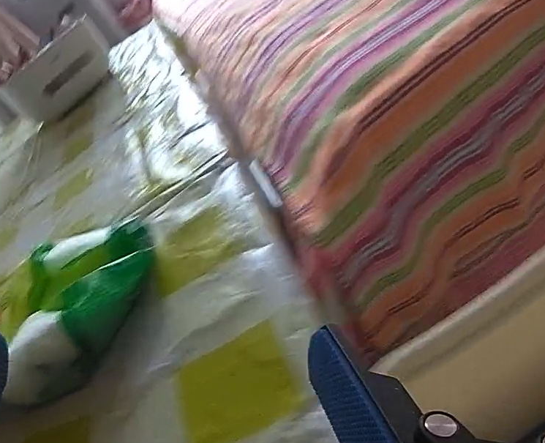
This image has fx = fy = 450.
Estimate the distance between the camera and the spot at x=228, y=173. Tell me briefly.
Roughly 0.322 m.
Can you tell me which is farther away, the spot at x=279, y=163 or the spot at x=348, y=140? Answer in a sentence.
The spot at x=279, y=163 sits farther back.
Need depth of the spot at x=99, y=225 from the camera. Answer in a sentence.
I'd say 0.356 m.
Roughly how far is the spot at x=244, y=99 from the spot at x=488, y=36 in the actual scene? Tell me briefly.
Best guess: 0.253 m.
Which is nearer to the camera, would you say: the spot at x=37, y=39 or the spot at x=488, y=36? Tell me briefly.
The spot at x=488, y=36, I think.
